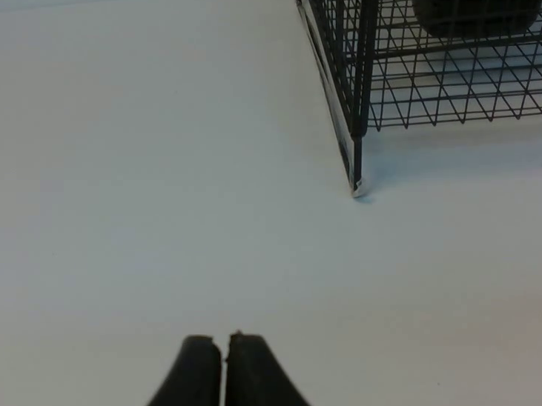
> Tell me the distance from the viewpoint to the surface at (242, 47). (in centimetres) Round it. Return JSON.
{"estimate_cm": 49}
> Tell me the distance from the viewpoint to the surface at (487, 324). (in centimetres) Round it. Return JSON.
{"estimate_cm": 29}
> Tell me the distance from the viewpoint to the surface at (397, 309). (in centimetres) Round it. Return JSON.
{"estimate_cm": 30}
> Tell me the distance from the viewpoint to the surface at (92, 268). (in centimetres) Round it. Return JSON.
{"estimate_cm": 33}
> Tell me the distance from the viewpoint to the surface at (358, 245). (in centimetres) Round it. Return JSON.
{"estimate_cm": 33}
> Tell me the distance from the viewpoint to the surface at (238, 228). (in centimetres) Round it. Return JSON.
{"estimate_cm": 34}
